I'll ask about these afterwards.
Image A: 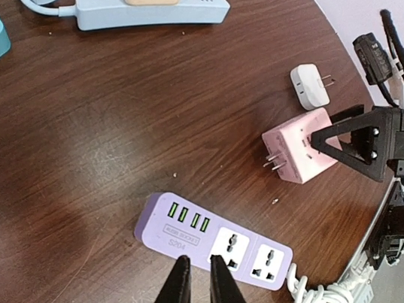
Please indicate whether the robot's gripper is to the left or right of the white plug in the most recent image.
left

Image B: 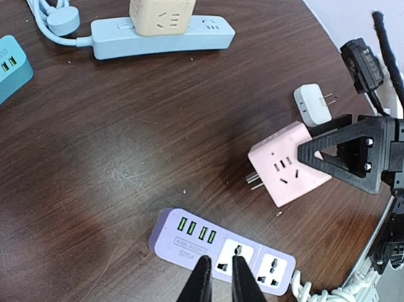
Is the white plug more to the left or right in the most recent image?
right

